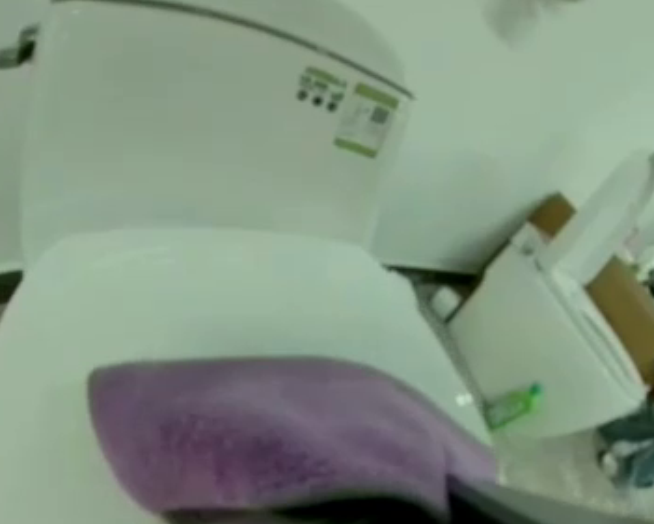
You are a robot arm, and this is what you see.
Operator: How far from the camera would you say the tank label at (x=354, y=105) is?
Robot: Maybe 30.1 centimeters.
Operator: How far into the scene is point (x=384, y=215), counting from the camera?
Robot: Somewhere near 84.5 centimeters.
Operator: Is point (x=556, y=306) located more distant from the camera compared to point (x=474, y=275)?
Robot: No.
